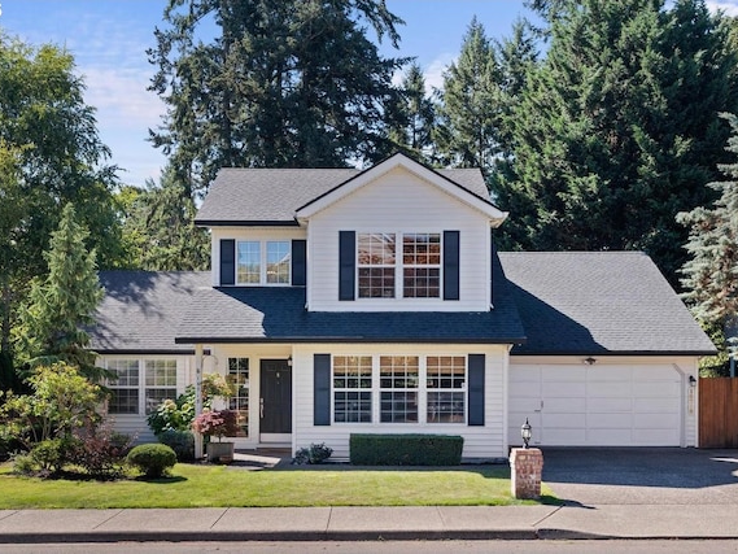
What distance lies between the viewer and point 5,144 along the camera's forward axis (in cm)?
2943

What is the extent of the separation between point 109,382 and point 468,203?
10524mm

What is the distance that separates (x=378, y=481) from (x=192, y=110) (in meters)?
28.1

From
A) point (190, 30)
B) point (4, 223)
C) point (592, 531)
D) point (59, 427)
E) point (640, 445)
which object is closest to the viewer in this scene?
point (592, 531)

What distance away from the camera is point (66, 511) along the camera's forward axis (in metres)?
13.4

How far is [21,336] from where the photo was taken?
21.8 m

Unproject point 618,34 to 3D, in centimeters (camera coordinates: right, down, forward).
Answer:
(1020, -994, 3481)

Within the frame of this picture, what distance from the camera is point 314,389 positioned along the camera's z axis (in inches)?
773

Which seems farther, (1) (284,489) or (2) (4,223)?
(2) (4,223)

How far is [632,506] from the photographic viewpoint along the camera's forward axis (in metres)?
13.9

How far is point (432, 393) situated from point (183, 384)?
695 cm

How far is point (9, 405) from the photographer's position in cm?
1794

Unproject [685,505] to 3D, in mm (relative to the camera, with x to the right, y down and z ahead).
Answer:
(5212, 3760, 14007)

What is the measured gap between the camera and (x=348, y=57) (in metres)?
39.7

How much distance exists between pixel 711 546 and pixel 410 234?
10.6 metres

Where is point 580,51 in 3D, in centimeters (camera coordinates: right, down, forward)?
(887, -947, 3563)

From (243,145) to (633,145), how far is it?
57.1 ft

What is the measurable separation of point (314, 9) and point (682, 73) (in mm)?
16302

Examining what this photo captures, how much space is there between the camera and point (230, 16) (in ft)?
131

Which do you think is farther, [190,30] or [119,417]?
[190,30]

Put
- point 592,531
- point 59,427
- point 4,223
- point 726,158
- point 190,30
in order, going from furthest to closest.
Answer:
point 190,30, point 726,158, point 4,223, point 59,427, point 592,531

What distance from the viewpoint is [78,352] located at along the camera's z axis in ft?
68.7

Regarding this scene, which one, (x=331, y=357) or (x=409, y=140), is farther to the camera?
(x=409, y=140)
